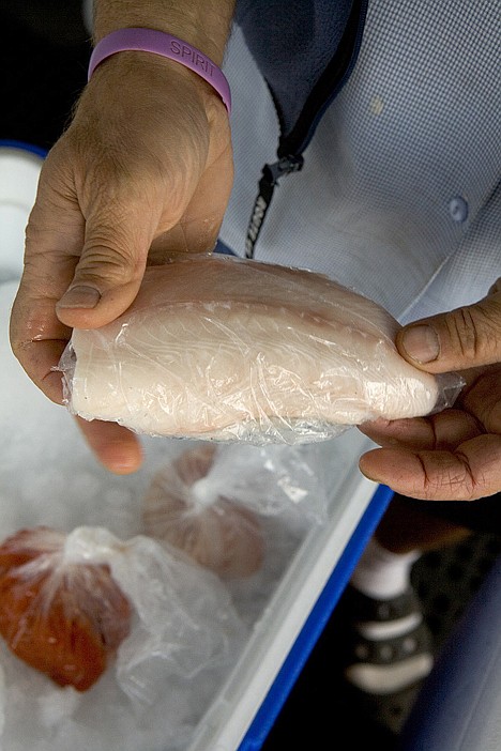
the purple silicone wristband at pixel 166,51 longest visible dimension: 0.072m
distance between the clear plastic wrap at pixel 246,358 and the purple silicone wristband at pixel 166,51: 0.183m
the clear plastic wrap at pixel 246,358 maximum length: 0.213m
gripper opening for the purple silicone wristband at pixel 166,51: 0.012m
